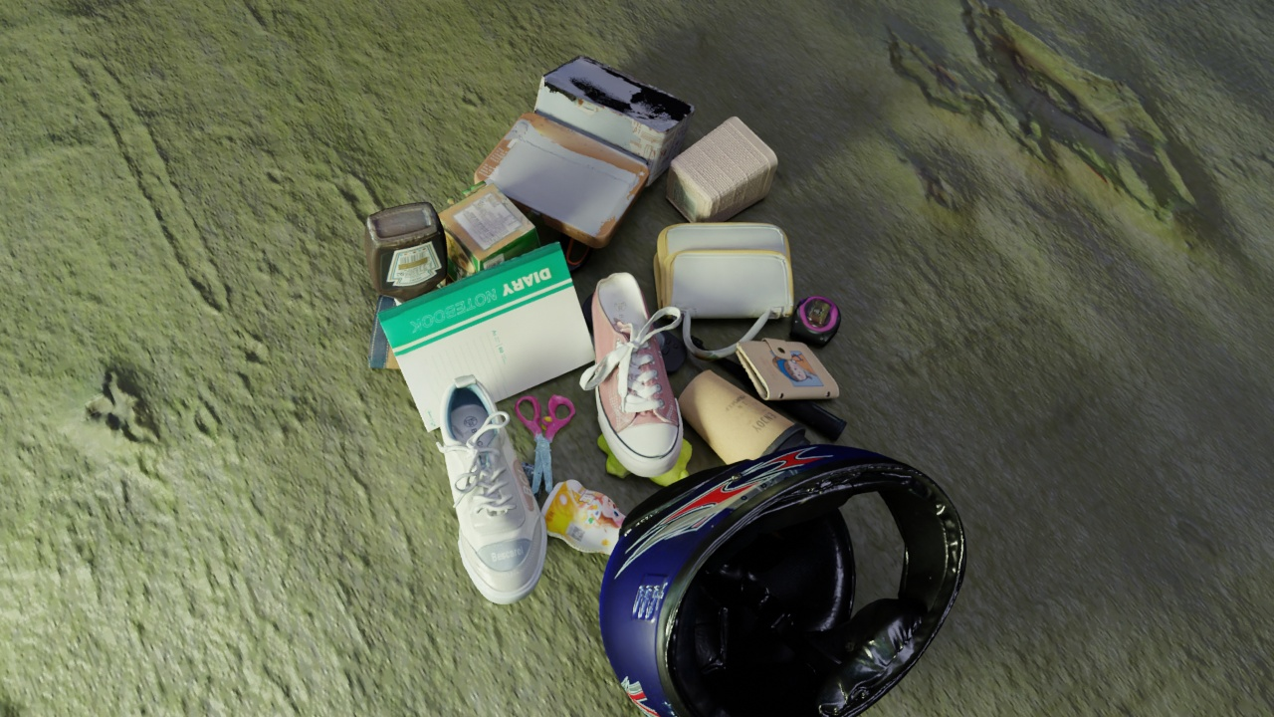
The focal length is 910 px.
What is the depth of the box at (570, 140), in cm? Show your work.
Opposite edges: (643, 83), (548, 225)
Actual span parallel to the image plane ≈ 20.8 cm
Apparent span = √((643 - 548)² + (225 - 83)²) = 171 px
Distance from the camera = focal length · actual span / apparent span = 910 · 20.8 / 171 = 110.7 cm
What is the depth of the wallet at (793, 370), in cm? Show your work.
Opposite edges: (737, 344), (838, 396)
Actual span parallel to the image plane ≈ 13.0 cm
Apparent span = √((838 - 737)² + (396 - 344)²) = 114 px
Distance from the camera = focal length · actual span / apparent span = 910 · 13.0 / 114 = 103.8 cm
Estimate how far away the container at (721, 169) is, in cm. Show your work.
Opposite edges: (675, 208), (765, 143)
Actual span parallel to the image plane ≈ 14.1 cm
Apparent span = √((765 - 675)² + (208 - 143)²) = 111 px
Distance from the camera = focal length · actual span / apparent span = 910 · 14.1 / 111 = 115.6 cm
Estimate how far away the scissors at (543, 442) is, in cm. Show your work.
Opposite edges: (529, 394), (549, 492)
Actual span parallel to the image plane ≈ 10.9 cm
Apparent span = √((549 - 529)² + (492 - 394)²) = 100 px
Distance from the camera = focal length · actual span / apparent span = 910 · 10.9 / 100 = 99.2 cm
